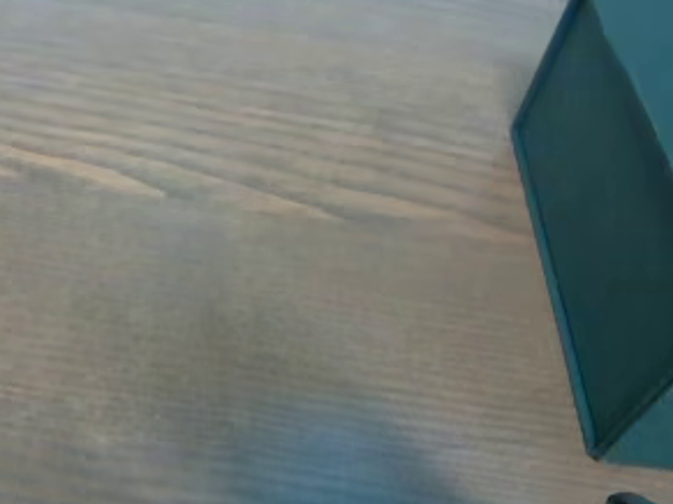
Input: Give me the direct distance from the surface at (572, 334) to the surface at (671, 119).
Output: approx. 0.083 m
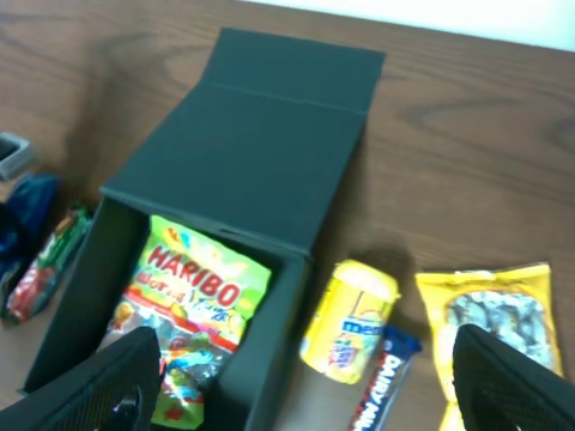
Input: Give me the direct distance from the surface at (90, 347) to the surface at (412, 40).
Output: approx. 0.465 m
